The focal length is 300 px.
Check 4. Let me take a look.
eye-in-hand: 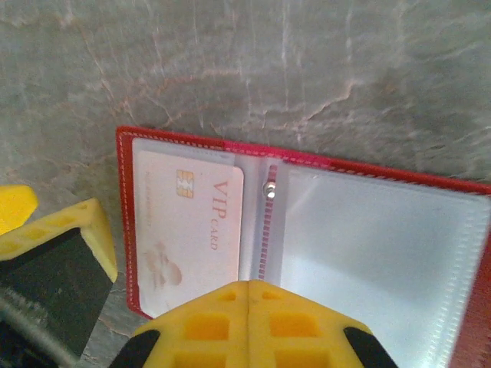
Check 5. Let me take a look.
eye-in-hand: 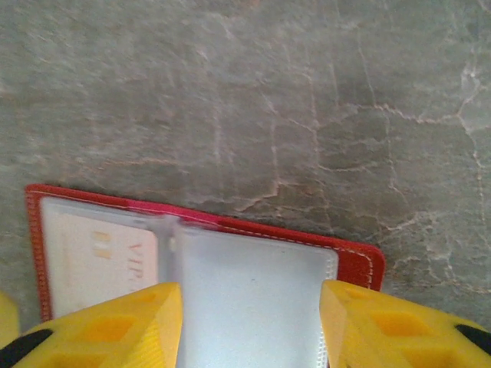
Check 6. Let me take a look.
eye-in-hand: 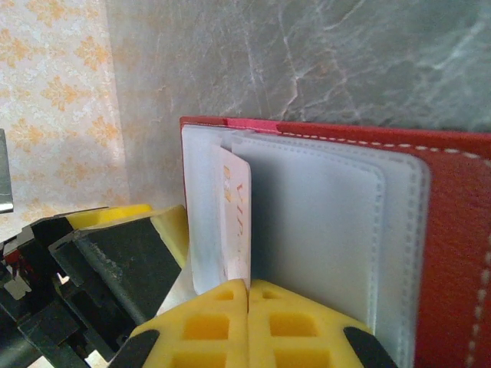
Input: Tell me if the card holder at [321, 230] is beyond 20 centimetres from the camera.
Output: no
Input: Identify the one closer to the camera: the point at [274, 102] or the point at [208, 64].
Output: the point at [274, 102]
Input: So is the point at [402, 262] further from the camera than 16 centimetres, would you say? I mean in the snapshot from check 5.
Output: no
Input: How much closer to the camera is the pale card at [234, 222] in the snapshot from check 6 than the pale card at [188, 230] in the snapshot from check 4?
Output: 4 centimetres
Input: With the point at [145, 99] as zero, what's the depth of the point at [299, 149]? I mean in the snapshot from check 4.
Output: -3 centimetres
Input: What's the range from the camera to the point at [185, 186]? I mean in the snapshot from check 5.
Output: 12 centimetres
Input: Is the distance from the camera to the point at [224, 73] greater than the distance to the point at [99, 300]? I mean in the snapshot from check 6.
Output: no
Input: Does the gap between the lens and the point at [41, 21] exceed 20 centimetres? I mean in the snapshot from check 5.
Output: no
